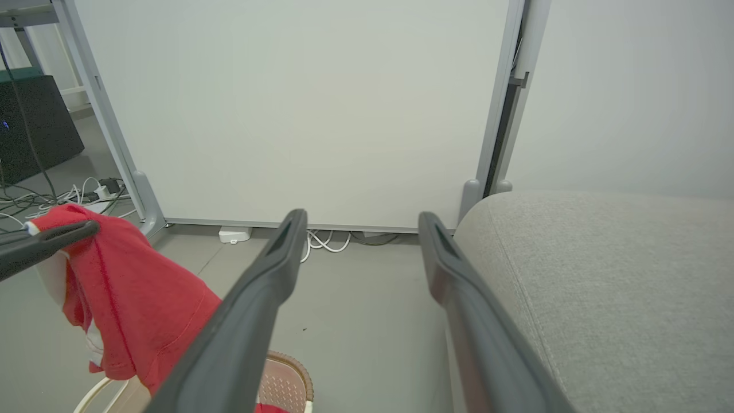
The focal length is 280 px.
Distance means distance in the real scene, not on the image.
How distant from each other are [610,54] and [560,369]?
0.65 m

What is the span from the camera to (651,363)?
193 millimetres

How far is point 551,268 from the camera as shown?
0.960 feet

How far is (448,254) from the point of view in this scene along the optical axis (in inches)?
3.22

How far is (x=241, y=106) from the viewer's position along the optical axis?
680mm

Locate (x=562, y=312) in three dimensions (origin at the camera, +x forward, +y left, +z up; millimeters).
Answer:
(249, -179, -99)

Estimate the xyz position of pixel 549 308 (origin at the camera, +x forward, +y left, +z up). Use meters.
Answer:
(0.256, -0.172, -0.098)

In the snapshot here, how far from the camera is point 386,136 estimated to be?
0.69m

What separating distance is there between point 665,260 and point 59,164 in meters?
2.50

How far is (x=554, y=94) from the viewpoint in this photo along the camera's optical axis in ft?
1.98

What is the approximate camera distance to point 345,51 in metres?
0.60

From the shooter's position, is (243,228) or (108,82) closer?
(108,82)

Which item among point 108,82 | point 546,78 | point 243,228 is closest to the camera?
point 546,78

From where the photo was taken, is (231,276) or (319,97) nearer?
(319,97)

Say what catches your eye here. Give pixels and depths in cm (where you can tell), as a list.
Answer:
- hanging garment [127,298]
- seat [601,276]: 26.9 cm

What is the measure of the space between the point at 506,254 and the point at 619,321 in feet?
0.41

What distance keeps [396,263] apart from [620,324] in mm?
604

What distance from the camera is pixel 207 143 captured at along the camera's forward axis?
0.74 meters
